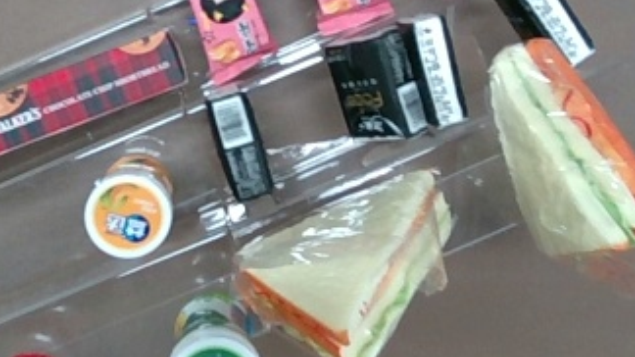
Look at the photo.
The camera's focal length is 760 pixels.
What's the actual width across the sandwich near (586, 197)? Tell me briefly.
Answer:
Approximately 2.7 inches.
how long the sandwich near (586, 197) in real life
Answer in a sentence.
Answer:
I'd put the sandwich near (586, 197) at 5.3 inches.
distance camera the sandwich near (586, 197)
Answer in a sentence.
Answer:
It's roughly 16.4 inches from the lens.
